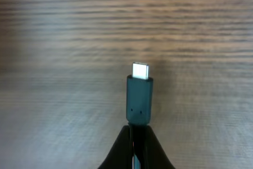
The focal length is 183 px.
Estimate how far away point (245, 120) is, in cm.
10.2
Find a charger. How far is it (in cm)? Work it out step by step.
Position in the image: (139, 100)
Opposite edges: (139, 125), (140, 63)
Apparent size = √((140 − 139)² + (125 − 63)²) = 62 px
Physical size ≈ 3.2 cm
Depth = focal length × physical size ÷ apparent size = 183 × 3.2 ÷ 62 = 9.4 cm
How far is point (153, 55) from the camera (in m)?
0.096
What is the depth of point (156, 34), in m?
0.093
